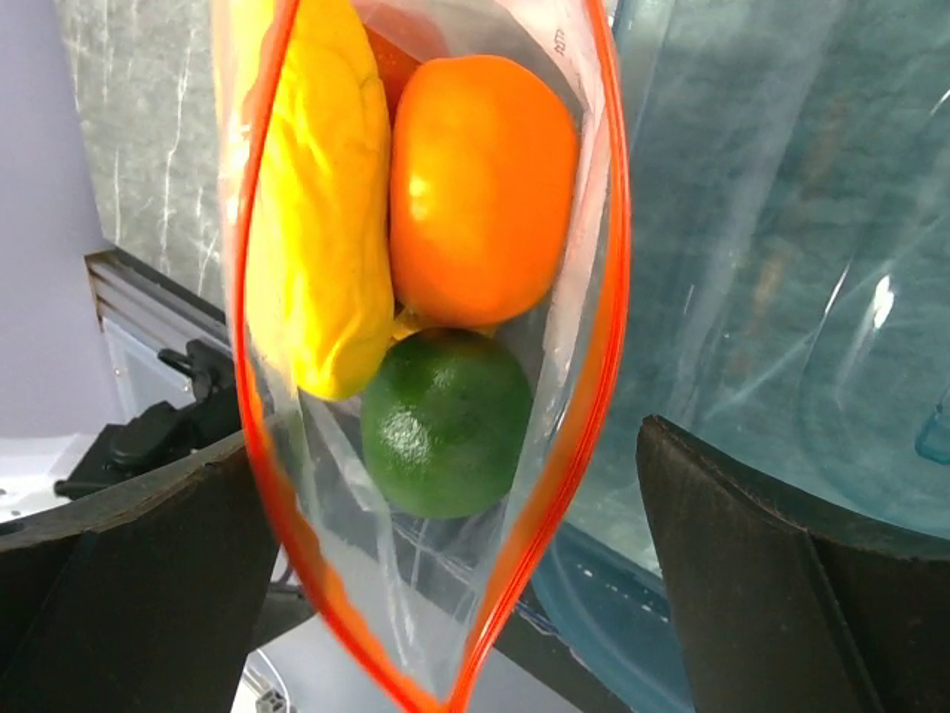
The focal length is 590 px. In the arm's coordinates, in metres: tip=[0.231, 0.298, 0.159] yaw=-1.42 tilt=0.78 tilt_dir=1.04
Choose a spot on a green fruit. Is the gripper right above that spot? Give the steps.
Green fruit: at (447, 400)
Where the gripper would land: (679, 288)
Offset right in the picture ≈ -0.029 m
Offset up in the picture ≈ -0.014 m
Picture right, in the arm's axes = (cos(yaw), sin(yaw)) = (cos(-1.42), sin(-1.42)) = (0.150, -0.989)
Picture up, in the arm's axes = (-sin(yaw), cos(yaw)) = (0.989, 0.150)
Move = offset right × picture right + offset up × picture up = -0.029 × (0.150, -0.989) + (-0.014) × (0.989, 0.150) = (-0.018, 0.027) m
Target = tip + move = (0.231, 0.298) + (-0.018, 0.027) = (0.213, 0.325) m
Distance to move = √((-0.018)² + 0.027²) = 0.032 m
Lined up (within 0.02 m)? 0.032 ≥ 0.02, so no
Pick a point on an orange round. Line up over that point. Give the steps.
Orange round: at (486, 144)
Where the gripper would land: (679, 288)
Offset right in the picture ≈ -0.020 m
Offset up in the picture ≈ 0.065 m
Picture right, in the arm's axes = (cos(yaw), sin(yaw)) = (cos(-1.42), sin(-1.42)) = (0.150, -0.989)
Picture up, in the arm's axes = (-sin(yaw), cos(yaw)) = (0.989, 0.150)
Move = offset right × picture right + offset up × picture up = -0.020 × (0.150, -0.989) + 0.065 × (0.989, 0.150) = (0.061, 0.030) m
Target = tip + move = (0.231, 0.298) + (0.061, 0.030) = (0.292, 0.328) m
Distance to move = √(0.061² + 0.030²) = 0.068 m
Lined up before moving (within 0.02 m)? 0.068 ≥ 0.02, so no
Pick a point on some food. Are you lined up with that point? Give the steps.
Food: at (318, 256)
Where the gripper would land: (679, 288)
Offset right in the picture ≈ -0.042 m
Offset up in the picture ≈ 0.040 m
Picture right, in the arm's axes = (cos(yaw), sin(yaw)) = (cos(-1.42), sin(-1.42)) = (0.150, -0.989)
Picture up, in the arm's axes = (-sin(yaw), cos(yaw)) = (0.989, 0.150)
Move = offset right × picture right + offset up × picture up = -0.042 × (0.150, -0.989) + 0.040 × (0.989, 0.150) = (0.033, 0.048) m
Target = tip + move = (0.231, 0.298) + (0.033, 0.048) = (0.264, 0.346) m
Distance to move = √(0.033² + 0.048²) = 0.058 m
Lined up (within 0.02 m)? 0.058 ≥ 0.02, so no
